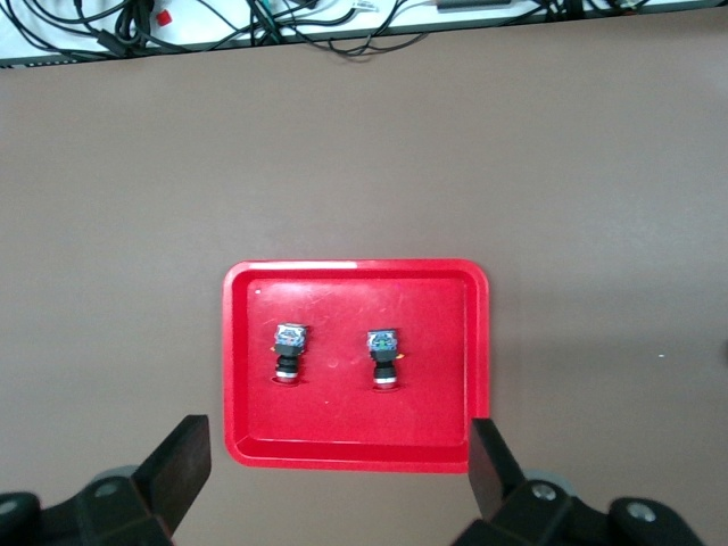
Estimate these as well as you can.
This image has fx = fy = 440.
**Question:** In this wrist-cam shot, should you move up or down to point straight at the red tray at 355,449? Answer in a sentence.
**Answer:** Nudge it down.

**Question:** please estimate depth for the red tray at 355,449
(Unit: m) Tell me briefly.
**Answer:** Estimated at 0.569 metres.

